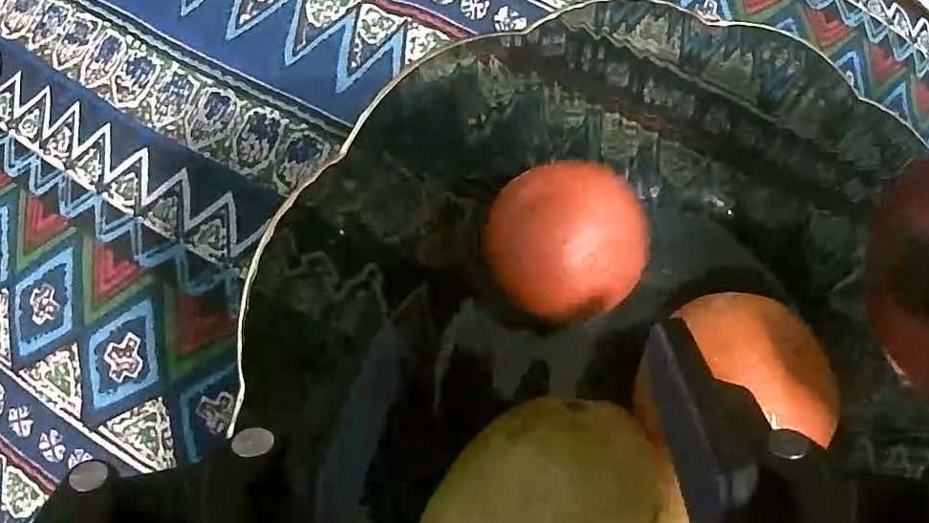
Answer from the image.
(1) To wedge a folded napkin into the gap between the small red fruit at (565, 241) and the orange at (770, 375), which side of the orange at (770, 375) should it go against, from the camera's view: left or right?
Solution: left
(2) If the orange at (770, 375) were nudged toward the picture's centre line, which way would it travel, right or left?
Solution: left
